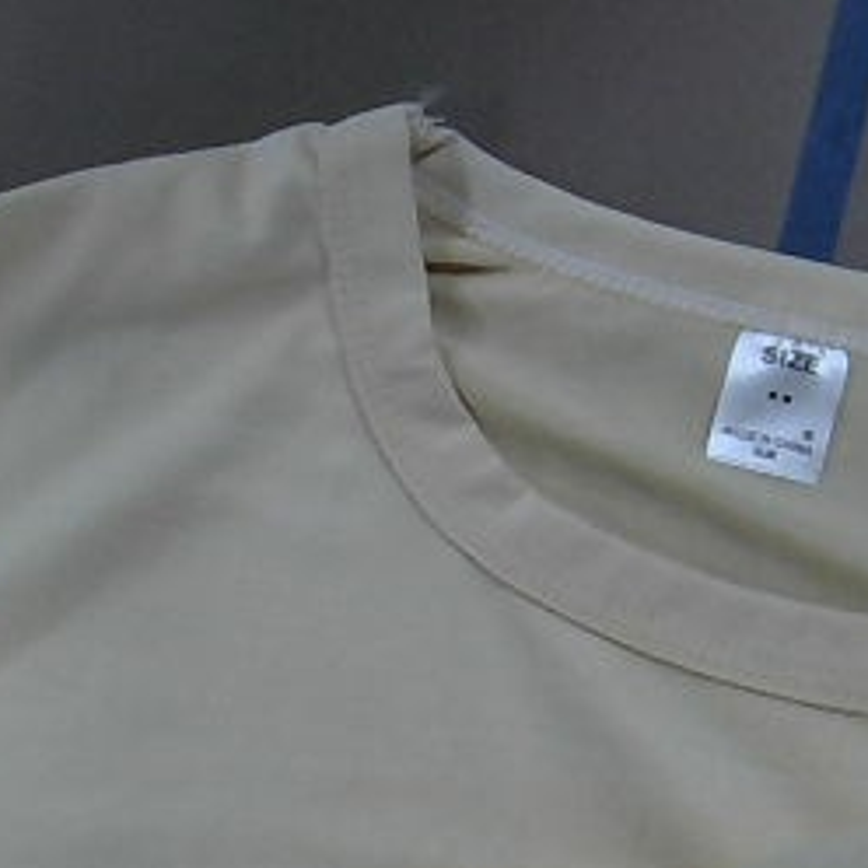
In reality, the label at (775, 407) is 0.021 meters wide.
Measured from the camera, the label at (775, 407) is 0.298 meters away.
